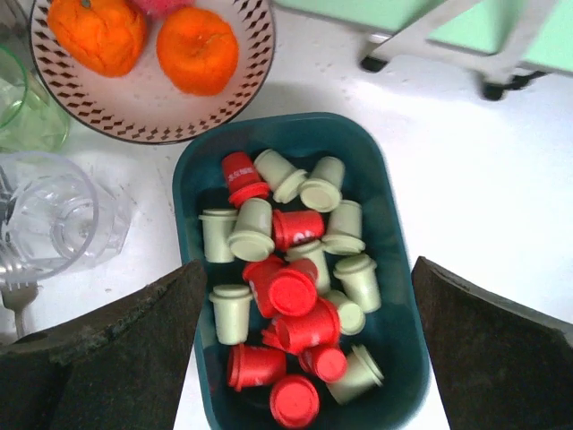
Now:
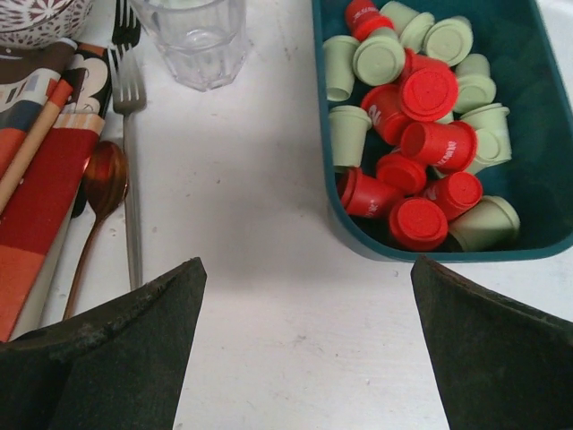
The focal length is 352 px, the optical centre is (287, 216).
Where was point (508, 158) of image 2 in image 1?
[379, 306]
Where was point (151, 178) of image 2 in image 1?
hidden
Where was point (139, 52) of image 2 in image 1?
[18, 230]
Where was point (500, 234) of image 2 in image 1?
[366, 388]
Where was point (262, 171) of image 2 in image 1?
hidden
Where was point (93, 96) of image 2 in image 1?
out of view
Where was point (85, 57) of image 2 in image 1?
out of view
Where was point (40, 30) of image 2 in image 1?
out of view
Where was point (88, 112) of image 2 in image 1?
out of view
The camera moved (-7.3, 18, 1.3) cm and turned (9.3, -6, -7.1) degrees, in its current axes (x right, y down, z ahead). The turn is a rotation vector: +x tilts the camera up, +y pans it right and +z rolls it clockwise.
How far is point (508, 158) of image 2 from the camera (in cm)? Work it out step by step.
Same point in image 1: (379, 306)
Lens distortion: small
With the camera's turn undone = (379, 306) rotated by (-9.3, 6, 7.1) degrees = (410, 389)
Disparity in y = 389 - 158 = 231 px
Pixels from centre = 389 - 216 = 173 px
Depth = (focal length · move down - pixels from centre · move ahead) / disparity = (352 · 18 - 173 · 1.3) / 231 = (6336 - 224.9) / 231 = 6111.1 / 231 = 26.5 cm
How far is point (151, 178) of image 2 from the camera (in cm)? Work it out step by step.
Same point in image 1: hidden, so can't triangulate
Estimated depth ≈ 27.2 cm
